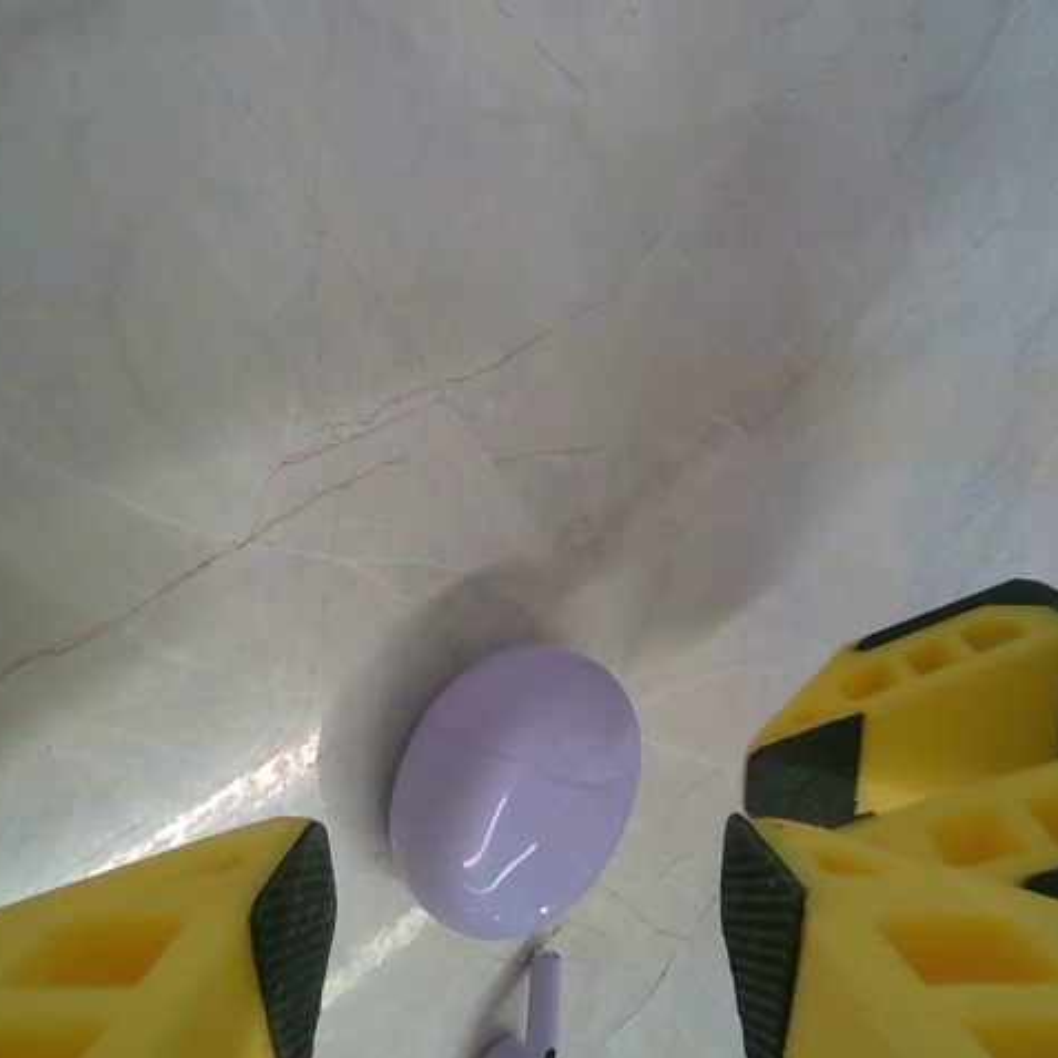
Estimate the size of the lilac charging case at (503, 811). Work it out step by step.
Physical size ≈ 4.7 cm
Edges: (447, 924), (580, 658)
Size in the image = √((580 − 447)² + (924 − 658)²) = 297 px
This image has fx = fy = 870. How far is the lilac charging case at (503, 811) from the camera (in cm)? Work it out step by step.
Distance from the camera = focal length × physical size / size in the image = 870 × 4.7 / 297 = 13.8 cm
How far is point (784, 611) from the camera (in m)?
0.229
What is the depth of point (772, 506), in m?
0.215
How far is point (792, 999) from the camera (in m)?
0.075
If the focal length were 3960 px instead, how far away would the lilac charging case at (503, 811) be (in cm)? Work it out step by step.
Distance from the camera = focal length × physical size / size in the image = 3960 × 4.7 / 297 = 62.7 cm
